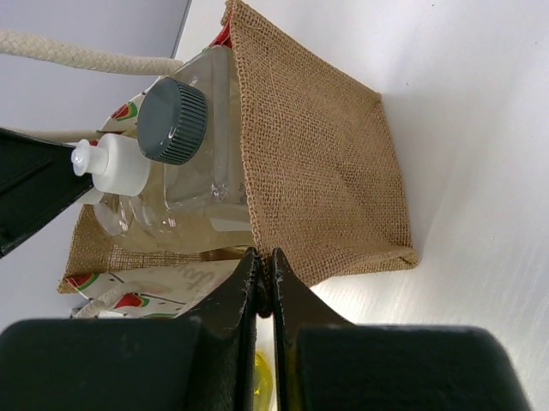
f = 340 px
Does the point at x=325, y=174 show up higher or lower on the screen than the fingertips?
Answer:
higher
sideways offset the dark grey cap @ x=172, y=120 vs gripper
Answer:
left 3.6 cm
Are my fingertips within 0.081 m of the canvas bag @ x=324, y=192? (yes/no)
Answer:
yes
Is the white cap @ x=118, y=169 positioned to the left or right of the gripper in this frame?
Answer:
left
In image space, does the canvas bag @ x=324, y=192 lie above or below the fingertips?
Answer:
above
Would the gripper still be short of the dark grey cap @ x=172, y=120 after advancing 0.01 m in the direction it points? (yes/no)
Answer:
yes
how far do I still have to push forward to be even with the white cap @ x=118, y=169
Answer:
3.9 cm
